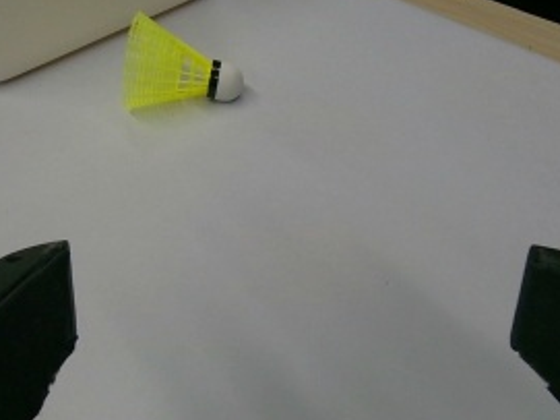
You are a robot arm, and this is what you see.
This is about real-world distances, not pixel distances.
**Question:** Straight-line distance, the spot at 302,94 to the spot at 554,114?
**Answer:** 16.9 cm

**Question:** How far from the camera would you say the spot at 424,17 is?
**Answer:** 40.0 cm

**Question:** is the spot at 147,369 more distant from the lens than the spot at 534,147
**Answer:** Nope

